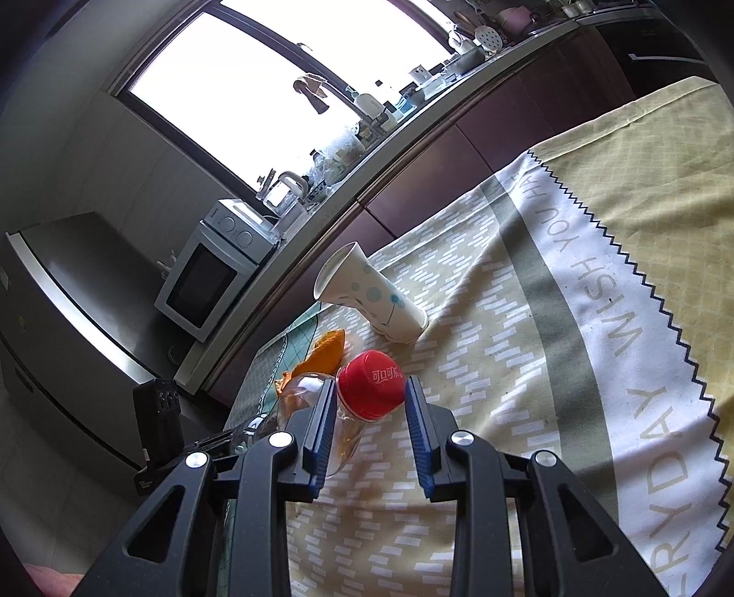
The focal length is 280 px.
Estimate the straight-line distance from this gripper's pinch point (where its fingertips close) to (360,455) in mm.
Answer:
78

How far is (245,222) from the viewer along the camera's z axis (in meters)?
0.774

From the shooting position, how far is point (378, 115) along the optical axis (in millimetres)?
928

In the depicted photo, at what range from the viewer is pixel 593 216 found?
138 millimetres

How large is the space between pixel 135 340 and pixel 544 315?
102.7cm

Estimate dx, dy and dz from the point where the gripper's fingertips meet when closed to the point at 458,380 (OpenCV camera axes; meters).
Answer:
(0.053, 0.001, 0.032)

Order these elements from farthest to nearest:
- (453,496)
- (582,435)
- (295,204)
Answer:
(295,204) > (582,435) > (453,496)

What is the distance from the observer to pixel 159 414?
0.652 ft

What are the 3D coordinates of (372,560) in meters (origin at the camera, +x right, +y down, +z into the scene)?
(0.002, 0.133, 0.112)

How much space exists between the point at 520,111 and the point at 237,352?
1.088 m

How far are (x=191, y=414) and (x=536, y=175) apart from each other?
94.9cm

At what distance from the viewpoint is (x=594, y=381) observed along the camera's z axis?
0.094 m

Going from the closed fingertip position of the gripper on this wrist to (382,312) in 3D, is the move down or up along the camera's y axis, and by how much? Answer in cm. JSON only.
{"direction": "up", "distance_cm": 4.1}

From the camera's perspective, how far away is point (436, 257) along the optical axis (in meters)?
0.265

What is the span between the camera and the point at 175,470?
57 mm

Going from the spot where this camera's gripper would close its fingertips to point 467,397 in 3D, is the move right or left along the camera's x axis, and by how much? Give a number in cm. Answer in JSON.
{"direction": "right", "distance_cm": 5.5}

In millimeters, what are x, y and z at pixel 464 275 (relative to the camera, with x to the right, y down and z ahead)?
(72, -32, 200)

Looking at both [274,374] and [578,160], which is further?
[274,374]

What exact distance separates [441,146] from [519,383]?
66.8 centimetres

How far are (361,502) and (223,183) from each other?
128.8 centimetres

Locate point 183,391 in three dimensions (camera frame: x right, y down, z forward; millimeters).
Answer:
(-585, 229, 728)

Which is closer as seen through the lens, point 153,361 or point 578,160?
point 578,160

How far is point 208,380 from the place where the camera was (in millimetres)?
739

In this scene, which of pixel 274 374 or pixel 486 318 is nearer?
pixel 486 318

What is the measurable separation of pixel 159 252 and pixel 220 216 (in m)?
0.592

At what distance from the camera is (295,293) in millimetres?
685

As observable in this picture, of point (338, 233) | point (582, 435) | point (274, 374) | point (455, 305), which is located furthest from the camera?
point (338, 233)
